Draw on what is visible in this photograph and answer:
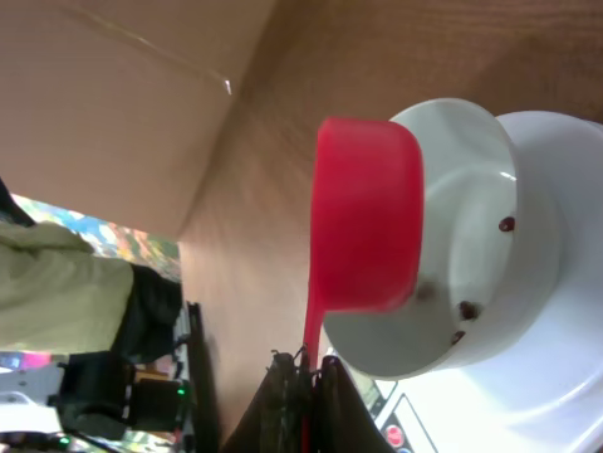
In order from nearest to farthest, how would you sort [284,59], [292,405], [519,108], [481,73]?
[292,405]
[519,108]
[481,73]
[284,59]

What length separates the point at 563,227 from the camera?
0.498 ft

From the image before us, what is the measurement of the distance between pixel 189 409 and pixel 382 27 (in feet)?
1.629

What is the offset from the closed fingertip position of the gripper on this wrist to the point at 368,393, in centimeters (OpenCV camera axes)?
(4.0, 7.1, 16.1)

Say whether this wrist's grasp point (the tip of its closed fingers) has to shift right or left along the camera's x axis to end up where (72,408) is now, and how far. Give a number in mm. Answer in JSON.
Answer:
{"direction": "left", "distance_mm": 252}

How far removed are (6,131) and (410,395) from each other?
0.946m

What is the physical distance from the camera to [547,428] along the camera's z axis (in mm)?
154

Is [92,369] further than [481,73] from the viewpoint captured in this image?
Yes

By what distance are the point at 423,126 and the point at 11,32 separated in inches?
35.06

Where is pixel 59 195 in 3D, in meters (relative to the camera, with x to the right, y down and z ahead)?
(-0.540, -0.069, 0.924)

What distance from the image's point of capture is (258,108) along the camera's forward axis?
73.4 cm

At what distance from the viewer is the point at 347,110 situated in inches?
17.08

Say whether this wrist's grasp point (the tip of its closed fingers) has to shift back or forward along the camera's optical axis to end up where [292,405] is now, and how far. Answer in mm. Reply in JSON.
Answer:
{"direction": "back", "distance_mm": 20}

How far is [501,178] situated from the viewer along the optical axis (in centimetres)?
18.1

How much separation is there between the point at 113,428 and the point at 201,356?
154 millimetres

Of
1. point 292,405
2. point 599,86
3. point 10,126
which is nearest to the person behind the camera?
point 292,405

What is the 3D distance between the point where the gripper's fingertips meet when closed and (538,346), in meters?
0.105

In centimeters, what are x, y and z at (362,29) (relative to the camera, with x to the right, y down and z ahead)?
(7.0, -22.3, 45.8)

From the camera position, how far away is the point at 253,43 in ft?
2.913

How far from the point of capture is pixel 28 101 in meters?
0.828

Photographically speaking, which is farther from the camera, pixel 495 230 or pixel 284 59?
pixel 284 59

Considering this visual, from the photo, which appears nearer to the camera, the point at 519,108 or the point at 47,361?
the point at 519,108

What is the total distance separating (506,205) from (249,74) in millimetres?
786

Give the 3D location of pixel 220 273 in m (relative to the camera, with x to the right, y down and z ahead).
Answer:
(-0.128, 0.075, 0.654)

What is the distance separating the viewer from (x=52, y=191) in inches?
36.00

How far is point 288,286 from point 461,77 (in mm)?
259

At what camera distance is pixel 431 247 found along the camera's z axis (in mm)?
212
